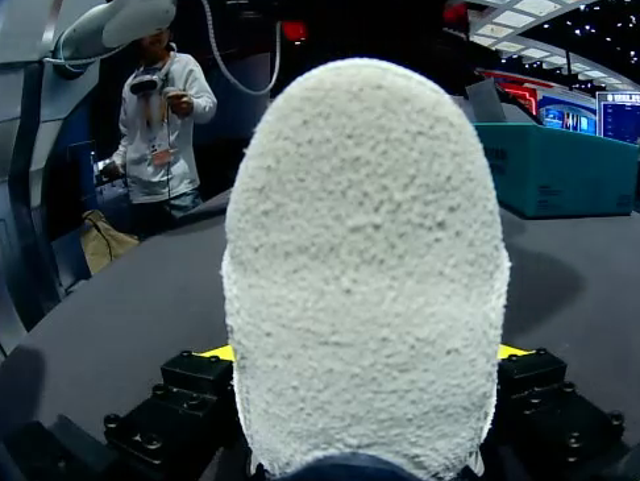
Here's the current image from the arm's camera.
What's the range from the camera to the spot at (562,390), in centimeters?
Depth: 4.6cm.
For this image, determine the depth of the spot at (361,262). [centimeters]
Its depth is about 4.9cm.
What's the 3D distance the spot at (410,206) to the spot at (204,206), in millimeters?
It comes to 627mm.
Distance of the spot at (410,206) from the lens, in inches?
It's roughly 1.9in from the lens.
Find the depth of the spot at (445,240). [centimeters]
About 4.8cm.
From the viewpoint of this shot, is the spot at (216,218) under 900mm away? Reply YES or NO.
YES
